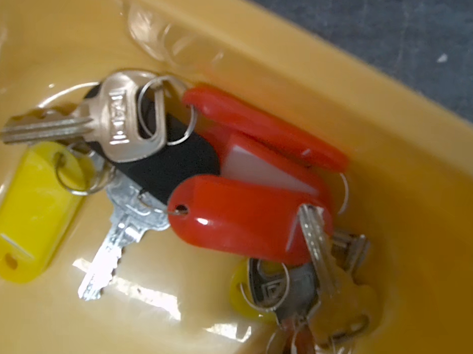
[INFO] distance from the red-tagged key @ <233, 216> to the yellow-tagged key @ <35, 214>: 0.06 m.
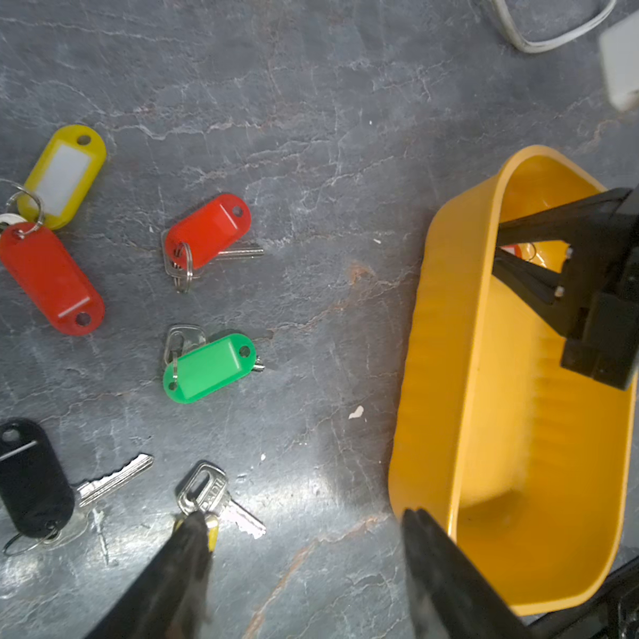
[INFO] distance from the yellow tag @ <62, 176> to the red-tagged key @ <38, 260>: 0.04 m.
